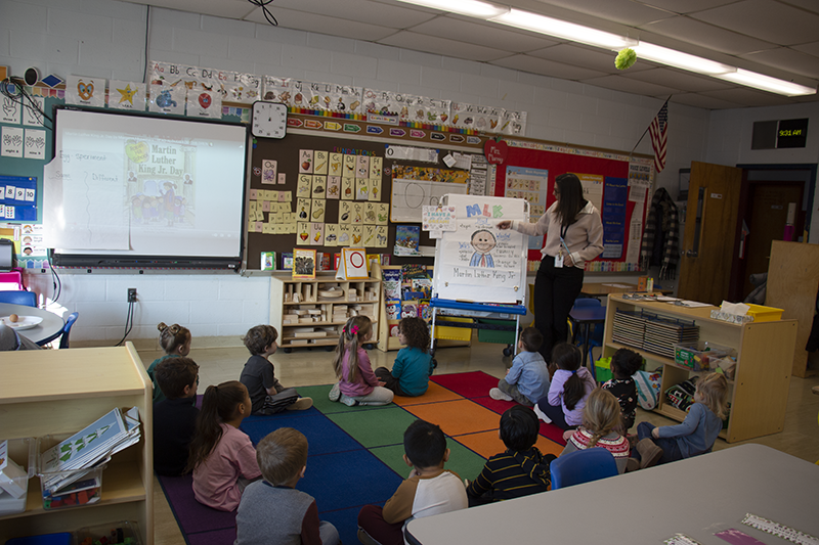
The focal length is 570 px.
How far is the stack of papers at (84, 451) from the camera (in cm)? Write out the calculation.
Edge pixels: (41, 477), (139, 417)
True size ≈ 36.2 cm
Size in pixels = √((139 − 41)² + (477 − 417)²) = 115 px
Distance from the camera = focal length × true size / size in pixels = 570 × 36.2 / 115 = 179.4 cm
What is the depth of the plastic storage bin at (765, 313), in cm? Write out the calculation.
Edge pixels: (746, 312), (781, 316)
True size ≈ 24.7 cm
Size in pixels = √((781 − 746)² + (316 − 312)²) = 35 px
Distance from the camera = focal length × true size / size in pixels = 570 × 24.7 / 35 = 402.3 cm
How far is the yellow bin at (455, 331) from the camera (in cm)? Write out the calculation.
Edge pixels: (435, 328), (471, 331)
True size ≈ 35.1 cm
Size in pixels = √((471 − 435)² + (331 − 328)²) = 36 px
Distance from the camera = focal length × true size / size in pixels = 570 × 35.1 / 36 = 555.8 cm
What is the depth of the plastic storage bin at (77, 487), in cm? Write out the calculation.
Edge pixels: (54, 436), (54, 508)
True size ≈ 22.9 cm
Size in pixels = 508 − 436 = 72 px
Distance from the camera = focal length × true size / size in pixels = 570 × 22.9 / 72 = 181.3 cm
